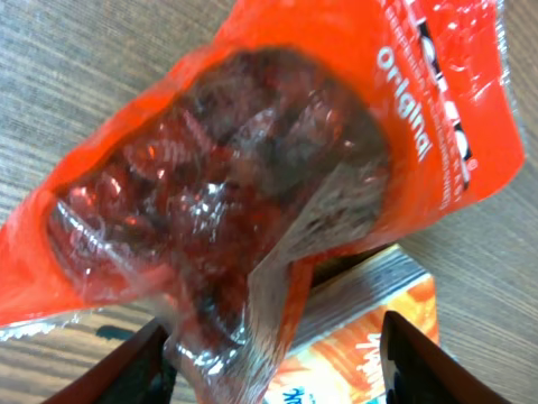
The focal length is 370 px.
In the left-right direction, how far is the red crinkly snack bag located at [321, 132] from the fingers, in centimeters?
Around 1.0 centimeters right.
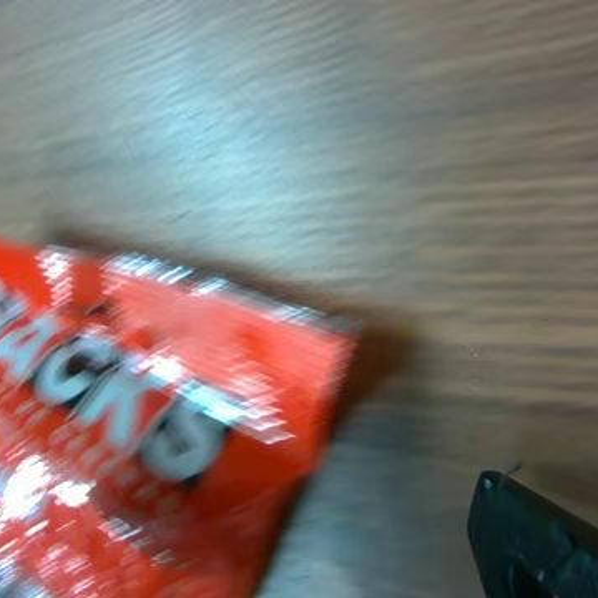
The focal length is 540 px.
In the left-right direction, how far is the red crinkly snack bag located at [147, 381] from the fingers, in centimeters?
Around 1.7 centimeters left.
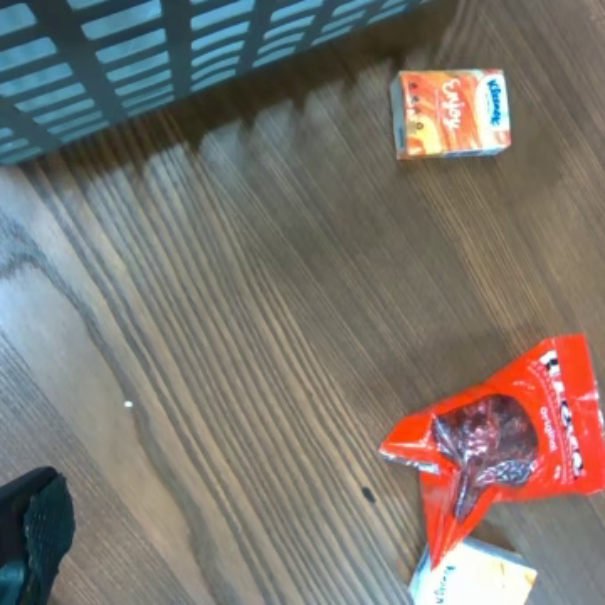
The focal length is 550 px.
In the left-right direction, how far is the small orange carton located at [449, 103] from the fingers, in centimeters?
Around 6.9 centimeters right.
